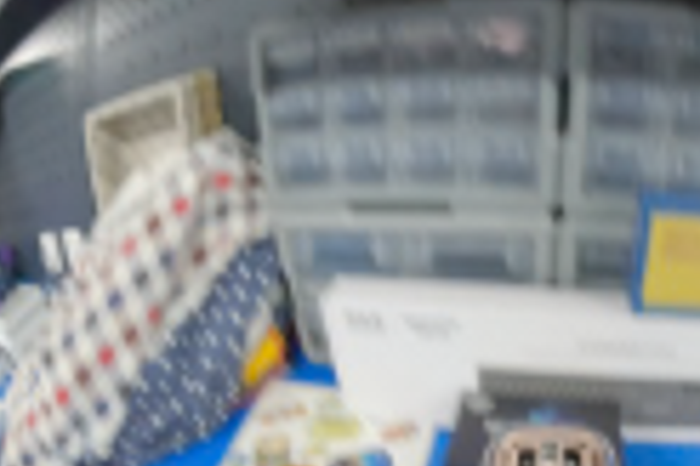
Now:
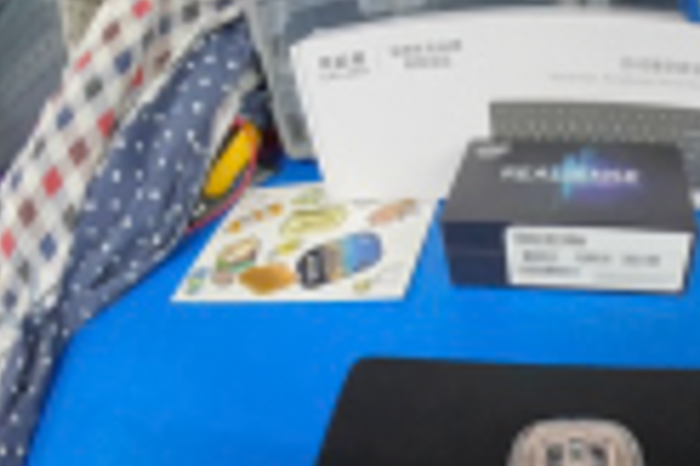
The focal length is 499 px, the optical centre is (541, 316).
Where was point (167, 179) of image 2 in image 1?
[211, 375]
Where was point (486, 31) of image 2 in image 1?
[477, 316]
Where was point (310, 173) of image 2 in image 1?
[327, 377]
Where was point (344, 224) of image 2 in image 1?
[361, 437]
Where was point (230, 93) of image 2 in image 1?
[262, 306]
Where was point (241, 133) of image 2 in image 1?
[270, 337]
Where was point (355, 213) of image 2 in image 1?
[369, 427]
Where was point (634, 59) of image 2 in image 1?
[587, 342]
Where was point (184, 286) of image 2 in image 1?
out of view
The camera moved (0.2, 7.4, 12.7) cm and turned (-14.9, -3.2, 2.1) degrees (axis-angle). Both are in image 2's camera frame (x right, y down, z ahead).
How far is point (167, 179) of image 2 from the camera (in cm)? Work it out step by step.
Match in image 1: (211, 375)
Lens distortion: too large to triangulate
Depth by eye ≈ 31.2 cm
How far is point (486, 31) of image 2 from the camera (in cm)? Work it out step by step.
Match in image 1: (477, 316)
Lens distortion: too large to triangulate
Depth by eye ≈ 27.6 cm
